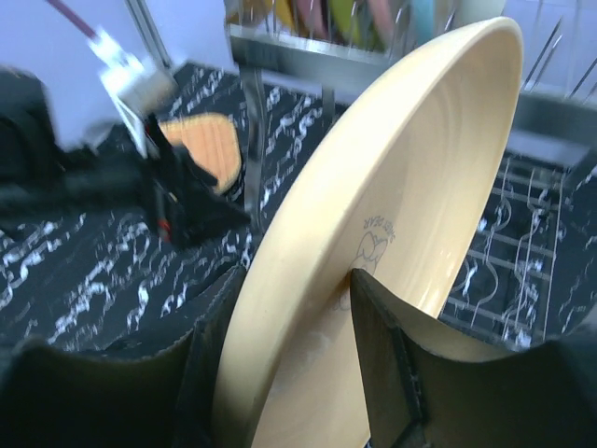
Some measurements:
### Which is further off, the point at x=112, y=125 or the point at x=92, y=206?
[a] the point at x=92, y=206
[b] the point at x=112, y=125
[b]

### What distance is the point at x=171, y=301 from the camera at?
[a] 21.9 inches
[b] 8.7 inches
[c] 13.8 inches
[a]

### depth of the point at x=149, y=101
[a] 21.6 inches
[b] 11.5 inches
[b]

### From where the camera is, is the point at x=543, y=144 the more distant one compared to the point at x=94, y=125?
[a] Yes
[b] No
[b]

